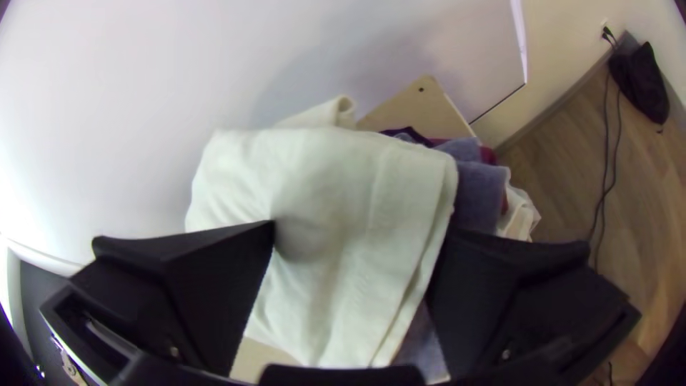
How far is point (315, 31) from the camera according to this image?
0.987 feet

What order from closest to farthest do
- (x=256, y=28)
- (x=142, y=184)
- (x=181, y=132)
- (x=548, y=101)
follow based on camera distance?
(x=256, y=28)
(x=181, y=132)
(x=142, y=184)
(x=548, y=101)

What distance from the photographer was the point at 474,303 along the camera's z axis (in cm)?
5.8

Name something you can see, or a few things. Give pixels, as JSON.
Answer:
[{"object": "white cloth", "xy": [336, 179]}]

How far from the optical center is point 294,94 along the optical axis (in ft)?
1.258

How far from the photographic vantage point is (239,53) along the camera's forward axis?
0.293 meters

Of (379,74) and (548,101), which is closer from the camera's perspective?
(379,74)

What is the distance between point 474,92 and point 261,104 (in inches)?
18.59

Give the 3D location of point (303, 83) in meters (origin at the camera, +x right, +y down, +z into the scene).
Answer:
(-0.063, -0.126, 0.370)

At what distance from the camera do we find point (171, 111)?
321 millimetres

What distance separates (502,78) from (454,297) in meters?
0.613

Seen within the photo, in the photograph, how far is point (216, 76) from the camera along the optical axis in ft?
1.008

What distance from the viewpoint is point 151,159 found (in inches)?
14.83

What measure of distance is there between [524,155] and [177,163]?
4.249ft

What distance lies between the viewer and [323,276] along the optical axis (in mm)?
101

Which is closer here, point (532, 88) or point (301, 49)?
point (301, 49)

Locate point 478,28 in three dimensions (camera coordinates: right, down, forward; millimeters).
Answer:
(249, -250, 354)

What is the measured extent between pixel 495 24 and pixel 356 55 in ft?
0.960
